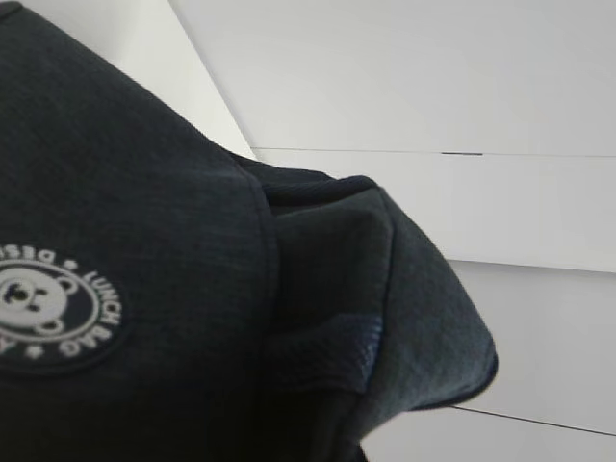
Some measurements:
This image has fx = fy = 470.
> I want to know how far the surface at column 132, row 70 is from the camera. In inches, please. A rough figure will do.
About 14 inches.
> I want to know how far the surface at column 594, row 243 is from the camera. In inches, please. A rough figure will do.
About 24 inches.
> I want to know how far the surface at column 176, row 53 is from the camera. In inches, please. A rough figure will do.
About 16 inches.
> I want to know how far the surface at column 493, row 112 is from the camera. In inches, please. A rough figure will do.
About 17 inches.
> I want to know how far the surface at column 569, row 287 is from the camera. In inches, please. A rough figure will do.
About 28 inches.
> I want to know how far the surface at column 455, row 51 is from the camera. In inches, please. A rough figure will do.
About 15 inches.
